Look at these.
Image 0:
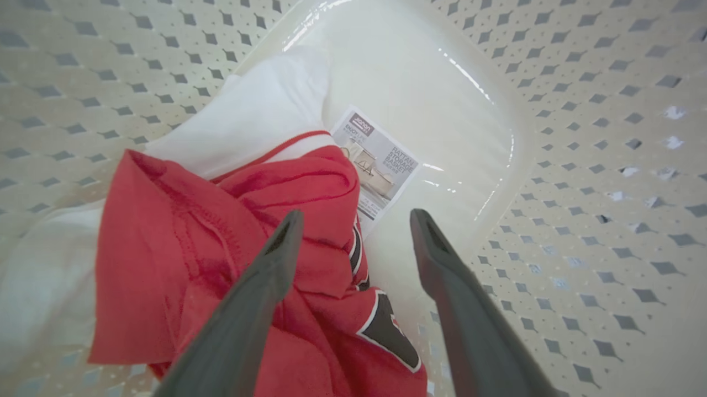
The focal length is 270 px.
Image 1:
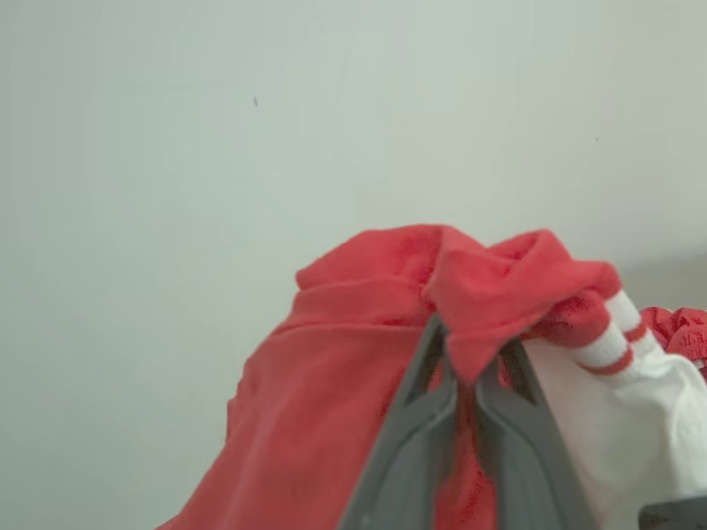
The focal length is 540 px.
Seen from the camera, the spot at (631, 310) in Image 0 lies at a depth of 11 cm.
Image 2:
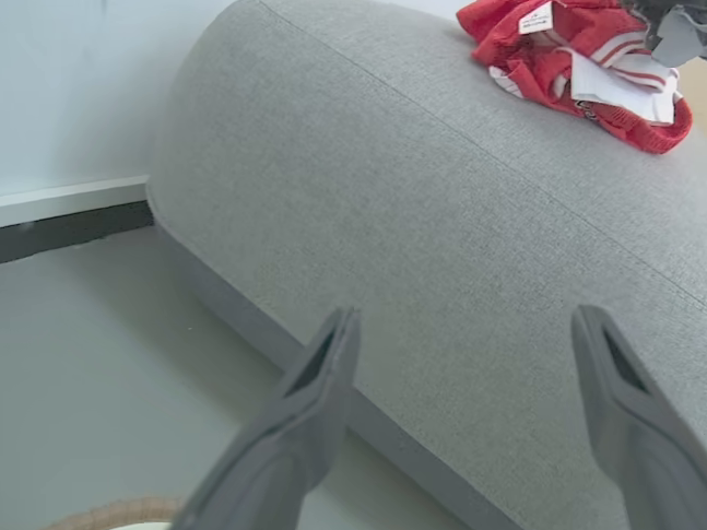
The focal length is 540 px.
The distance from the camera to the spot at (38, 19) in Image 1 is 43 cm.
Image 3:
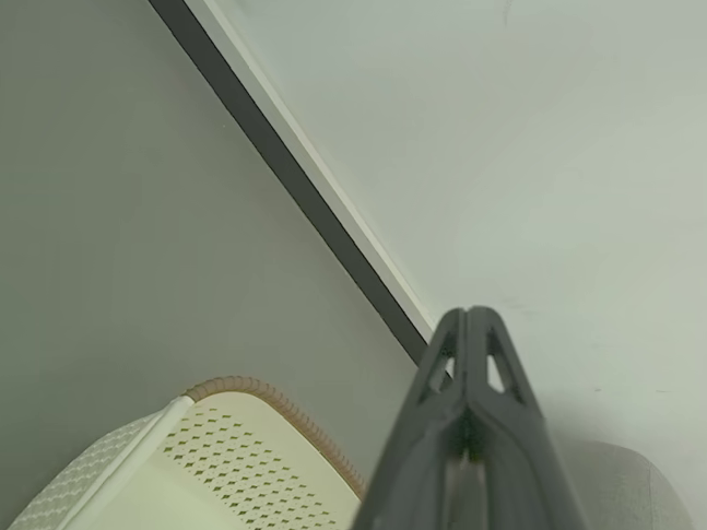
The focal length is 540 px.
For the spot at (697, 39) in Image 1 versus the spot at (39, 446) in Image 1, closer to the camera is the spot at (39, 446) in Image 1.
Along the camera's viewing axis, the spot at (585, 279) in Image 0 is 13 cm out.
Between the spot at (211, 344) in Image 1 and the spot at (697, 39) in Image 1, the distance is 89 cm.
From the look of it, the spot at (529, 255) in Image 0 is 16 cm from the camera.
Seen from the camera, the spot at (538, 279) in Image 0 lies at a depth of 16 cm.
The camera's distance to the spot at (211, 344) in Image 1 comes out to 61 cm.
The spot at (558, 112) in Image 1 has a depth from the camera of 73 cm.
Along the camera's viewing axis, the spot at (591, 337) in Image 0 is 12 cm out.
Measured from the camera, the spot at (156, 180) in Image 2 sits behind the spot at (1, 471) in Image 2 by 12 cm.
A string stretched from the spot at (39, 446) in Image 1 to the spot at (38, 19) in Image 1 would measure 39 cm.
